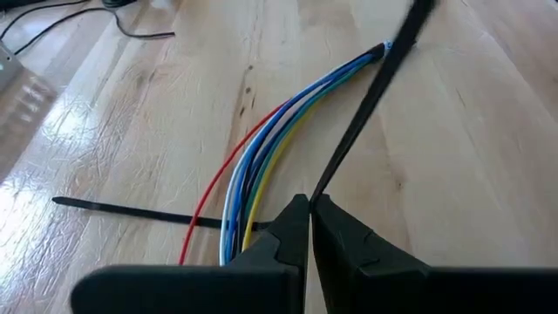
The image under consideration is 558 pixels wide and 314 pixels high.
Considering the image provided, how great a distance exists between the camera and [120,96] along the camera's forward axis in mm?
232

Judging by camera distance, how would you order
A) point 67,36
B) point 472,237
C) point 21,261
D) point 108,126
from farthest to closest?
1. point 67,36
2. point 108,126
3. point 21,261
4. point 472,237

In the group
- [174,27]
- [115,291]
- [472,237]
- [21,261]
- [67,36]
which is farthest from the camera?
[67,36]

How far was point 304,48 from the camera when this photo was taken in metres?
0.221

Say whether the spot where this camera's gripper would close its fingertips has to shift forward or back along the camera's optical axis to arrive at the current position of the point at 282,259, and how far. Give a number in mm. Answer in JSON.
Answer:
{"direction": "back", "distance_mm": 50}

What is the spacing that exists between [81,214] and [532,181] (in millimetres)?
241

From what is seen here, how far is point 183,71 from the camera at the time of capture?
0.770 feet

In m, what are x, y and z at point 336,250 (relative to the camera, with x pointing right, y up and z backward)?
(0.014, -0.023, -0.071)

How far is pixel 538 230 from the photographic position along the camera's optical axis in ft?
0.384

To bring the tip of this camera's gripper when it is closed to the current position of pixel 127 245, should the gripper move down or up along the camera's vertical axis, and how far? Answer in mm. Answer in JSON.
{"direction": "down", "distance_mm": 27}

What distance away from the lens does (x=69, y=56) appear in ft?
0.955

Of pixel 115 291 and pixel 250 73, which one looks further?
pixel 250 73

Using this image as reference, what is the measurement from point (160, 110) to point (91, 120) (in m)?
0.060

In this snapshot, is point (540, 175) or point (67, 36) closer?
point (540, 175)

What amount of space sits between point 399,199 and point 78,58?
12.75 inches

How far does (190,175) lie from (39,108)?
0.598 ft

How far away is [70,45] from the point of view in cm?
30.4

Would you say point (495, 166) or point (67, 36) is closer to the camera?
point (495, 166)

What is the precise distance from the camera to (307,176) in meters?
0.154

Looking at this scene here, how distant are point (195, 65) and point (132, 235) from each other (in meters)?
0.146

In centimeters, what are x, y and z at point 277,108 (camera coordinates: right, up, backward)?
(-0.2, 3.3, -18.3)

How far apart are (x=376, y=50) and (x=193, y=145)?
5.49 inches

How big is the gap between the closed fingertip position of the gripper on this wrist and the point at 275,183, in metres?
0.048

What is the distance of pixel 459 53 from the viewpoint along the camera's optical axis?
0.185 metres

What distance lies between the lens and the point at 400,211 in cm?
13.3

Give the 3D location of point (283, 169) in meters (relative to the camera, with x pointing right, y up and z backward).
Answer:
(0.002, -0.006, -0.159)

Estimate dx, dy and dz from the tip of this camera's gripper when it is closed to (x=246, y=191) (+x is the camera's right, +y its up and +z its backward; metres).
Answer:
(-0.028, 0.002, -0.041)
